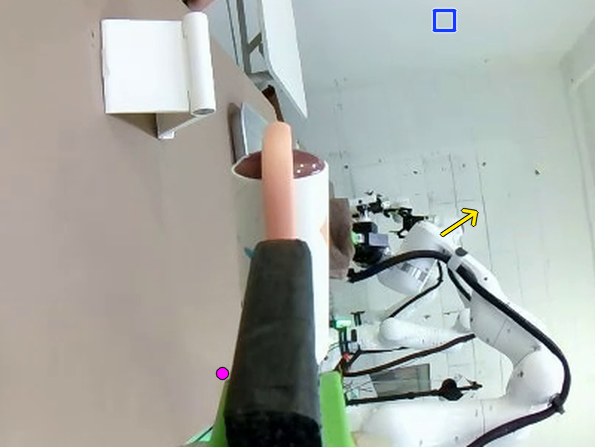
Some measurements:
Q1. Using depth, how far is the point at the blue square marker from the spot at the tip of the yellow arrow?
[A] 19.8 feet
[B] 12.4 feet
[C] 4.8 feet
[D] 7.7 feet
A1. [C] 4.8 feet

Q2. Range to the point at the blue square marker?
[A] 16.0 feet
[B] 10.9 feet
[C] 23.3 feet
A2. [B] 10.9 feet

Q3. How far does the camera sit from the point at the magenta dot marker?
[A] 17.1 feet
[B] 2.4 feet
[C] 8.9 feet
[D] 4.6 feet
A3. [B] 2.4 feet

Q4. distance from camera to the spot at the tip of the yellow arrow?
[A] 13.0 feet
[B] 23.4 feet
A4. [A] 13.0 feet

